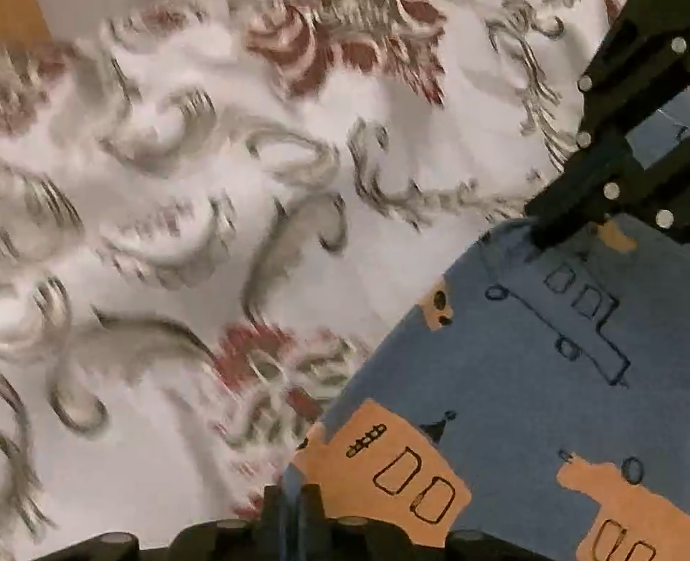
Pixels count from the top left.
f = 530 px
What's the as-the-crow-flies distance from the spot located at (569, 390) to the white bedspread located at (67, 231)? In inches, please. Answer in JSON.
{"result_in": 8.7}

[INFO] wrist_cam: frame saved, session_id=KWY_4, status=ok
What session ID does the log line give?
The log line gives the session ID as KWY_4.

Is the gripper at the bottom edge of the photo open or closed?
Closed, pinching cloth

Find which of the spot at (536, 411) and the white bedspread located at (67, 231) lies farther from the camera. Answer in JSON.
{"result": "white bedspread located at (67, 231)"}

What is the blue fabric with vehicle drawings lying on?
White floral bedding

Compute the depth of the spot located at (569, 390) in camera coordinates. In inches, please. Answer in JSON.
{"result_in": 7.2}

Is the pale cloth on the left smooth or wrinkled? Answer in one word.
Wrinkled

